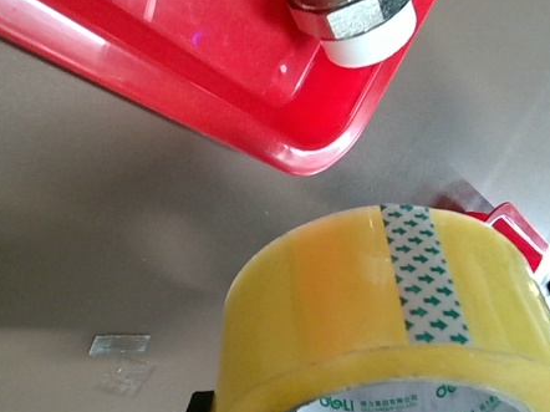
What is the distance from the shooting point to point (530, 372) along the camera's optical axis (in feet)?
0.353

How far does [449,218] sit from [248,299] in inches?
2.43

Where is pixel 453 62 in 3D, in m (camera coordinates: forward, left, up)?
(0.319, -0.116, 0.093)

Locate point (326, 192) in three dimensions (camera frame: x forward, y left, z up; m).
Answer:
(0.290, -0.031, 0.008)

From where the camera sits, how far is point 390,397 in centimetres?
19.0

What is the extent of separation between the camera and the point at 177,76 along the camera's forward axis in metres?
0.160

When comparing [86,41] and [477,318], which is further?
[86,41]

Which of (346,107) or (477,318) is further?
(346,107)

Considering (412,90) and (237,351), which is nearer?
(237,351)

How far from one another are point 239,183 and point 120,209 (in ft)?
0.205

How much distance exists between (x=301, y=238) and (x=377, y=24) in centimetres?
9.3

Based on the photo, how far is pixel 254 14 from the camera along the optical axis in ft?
0.660

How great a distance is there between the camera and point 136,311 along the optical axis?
23.1 cm

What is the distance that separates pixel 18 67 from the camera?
0.154 metres

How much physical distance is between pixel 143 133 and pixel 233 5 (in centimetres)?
6.1

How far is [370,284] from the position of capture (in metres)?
0.119

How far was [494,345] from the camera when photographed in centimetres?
10.6

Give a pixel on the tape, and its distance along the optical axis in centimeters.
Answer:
[370,331], 10.9 centimeters
